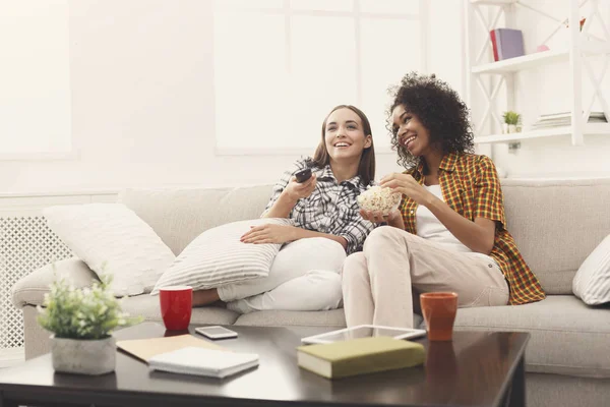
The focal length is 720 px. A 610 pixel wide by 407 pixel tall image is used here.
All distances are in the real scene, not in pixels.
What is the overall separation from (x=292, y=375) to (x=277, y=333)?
0.41m

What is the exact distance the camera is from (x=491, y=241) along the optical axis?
7.69 ft

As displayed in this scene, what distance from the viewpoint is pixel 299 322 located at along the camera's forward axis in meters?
2.17

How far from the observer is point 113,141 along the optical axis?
361 centimetres

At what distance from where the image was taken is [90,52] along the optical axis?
3576 millimetres

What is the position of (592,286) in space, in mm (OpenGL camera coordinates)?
(845, -244, -2107)

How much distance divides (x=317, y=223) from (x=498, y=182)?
669mm

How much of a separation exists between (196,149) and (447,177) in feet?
5.35

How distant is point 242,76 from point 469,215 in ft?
6.49

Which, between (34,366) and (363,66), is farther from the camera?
(363,66)

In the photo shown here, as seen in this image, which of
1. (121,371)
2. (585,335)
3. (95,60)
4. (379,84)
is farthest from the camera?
(379,84)

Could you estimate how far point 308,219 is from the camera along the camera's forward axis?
8.80 feet

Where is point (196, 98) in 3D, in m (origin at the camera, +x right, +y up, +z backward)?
(-0.56, 0.55, -3.72)

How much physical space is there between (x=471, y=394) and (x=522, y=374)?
1.86 ft

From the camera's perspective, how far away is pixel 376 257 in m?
1.94

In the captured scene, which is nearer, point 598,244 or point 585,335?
point 585,335

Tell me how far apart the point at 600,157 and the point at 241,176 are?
1.81m

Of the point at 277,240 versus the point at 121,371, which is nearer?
the point at 121,371

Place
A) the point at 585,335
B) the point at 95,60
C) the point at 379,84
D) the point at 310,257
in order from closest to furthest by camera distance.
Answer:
the point at 585,335 < the point at 310,257 < the point at 95,60 < the point at 379,84

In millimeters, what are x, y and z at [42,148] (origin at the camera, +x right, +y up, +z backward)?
(-1338, 282, -3646)

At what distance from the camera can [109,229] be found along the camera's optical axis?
2.56 meters

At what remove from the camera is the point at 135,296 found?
2.46 metres

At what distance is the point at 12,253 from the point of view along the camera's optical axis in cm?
337
